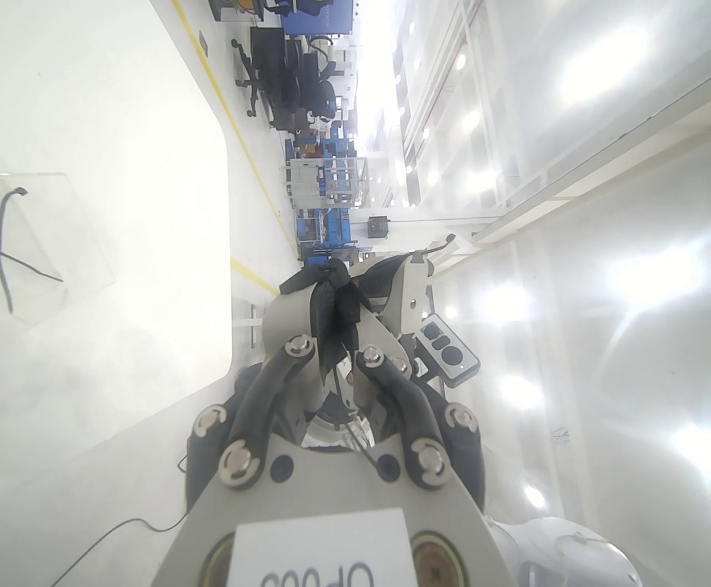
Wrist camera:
pixel (261, 71) or pixel (58, 444) in front ... pixel (58, 444)
pixel (136, 474) observed depth ... 111cm
which farther pixel (314, 105) or pixel (440, 231) ... pixel (440, 231)
